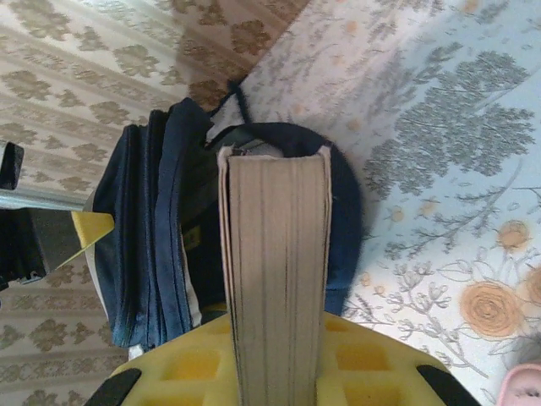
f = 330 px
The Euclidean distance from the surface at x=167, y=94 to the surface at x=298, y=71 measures 0.29 meters.
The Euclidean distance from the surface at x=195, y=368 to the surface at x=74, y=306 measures 0.88 meters.
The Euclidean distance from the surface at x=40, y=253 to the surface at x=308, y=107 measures 0.34 meters.
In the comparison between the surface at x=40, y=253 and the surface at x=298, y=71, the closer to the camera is the surface at x=40, y=253.
